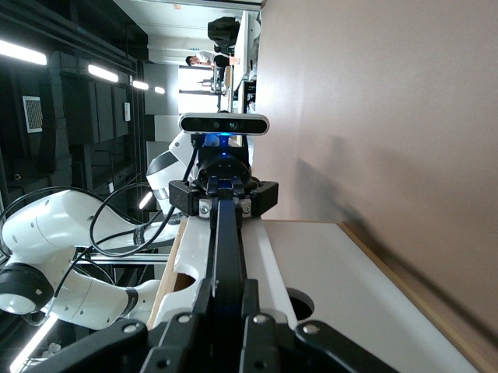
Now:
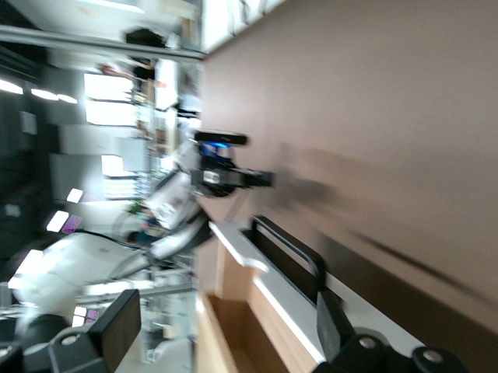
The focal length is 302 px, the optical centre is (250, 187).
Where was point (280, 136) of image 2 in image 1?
[323, 26]
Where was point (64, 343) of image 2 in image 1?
on the gripper
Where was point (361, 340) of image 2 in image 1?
on the gripper
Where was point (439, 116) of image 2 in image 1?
out of view
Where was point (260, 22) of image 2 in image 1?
out of view
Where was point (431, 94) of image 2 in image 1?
out of view
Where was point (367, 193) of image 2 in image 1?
[436, 9]
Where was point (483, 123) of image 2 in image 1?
out of view
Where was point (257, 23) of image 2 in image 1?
out of view
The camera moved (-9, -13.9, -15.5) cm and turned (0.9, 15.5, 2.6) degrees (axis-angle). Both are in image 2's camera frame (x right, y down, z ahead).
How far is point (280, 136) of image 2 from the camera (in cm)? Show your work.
In image 1: (323, 26)
Lens distortion: small
With the camera's turn undone = (323, 26) rotated by (-0.9, -15.5, -2.6) degrees = (233, 35)
Parallax in y = 35 − 136 = -101 px
Pixels from centre = 35 − 187 = -152 px
Depth = (focal length × move down − pixels from centre × move ahead) / parallax = (302 × (-13.9) − (-152) × (-15.5)) / (-101) = (-4197.8 − 2356) / (-101) = -6553.8 / (-101) = 64.9 cm
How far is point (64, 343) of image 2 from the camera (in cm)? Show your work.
In image 1: it moves with the camera, so can't triangulate
Depth ≈ 10.3 cm
